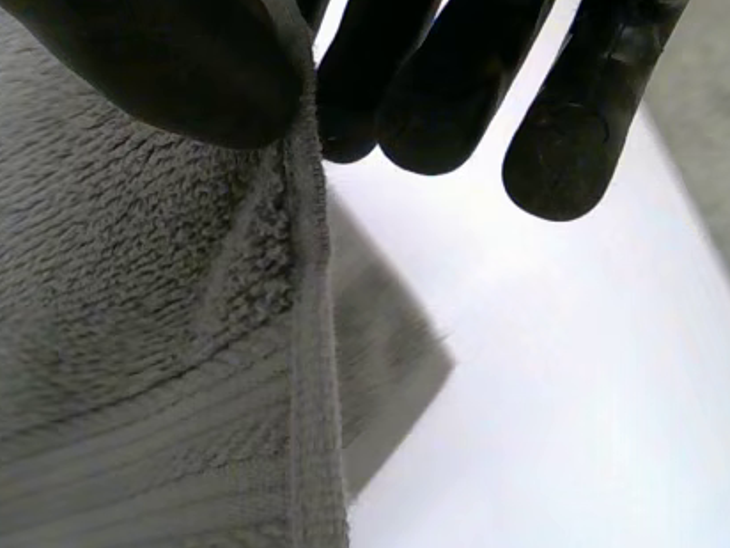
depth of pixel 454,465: 422 mm
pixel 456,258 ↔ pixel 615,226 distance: 164 mm
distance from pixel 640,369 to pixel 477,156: 197 mm
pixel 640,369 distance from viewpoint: 526 mm
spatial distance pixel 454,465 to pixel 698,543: 212 mm
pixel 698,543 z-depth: 507 mm
